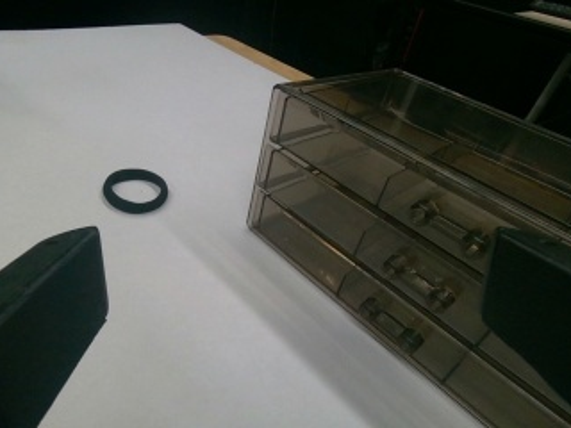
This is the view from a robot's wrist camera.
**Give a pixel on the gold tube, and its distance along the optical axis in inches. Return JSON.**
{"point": null, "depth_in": null}

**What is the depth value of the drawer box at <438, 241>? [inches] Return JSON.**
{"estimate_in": 7.2}

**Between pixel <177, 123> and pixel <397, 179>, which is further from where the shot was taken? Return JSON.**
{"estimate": "pixel <177, 123>"}

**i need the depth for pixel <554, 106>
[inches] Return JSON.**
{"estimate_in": 60.6}

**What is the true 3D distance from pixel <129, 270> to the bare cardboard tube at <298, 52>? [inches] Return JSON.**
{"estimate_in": null}

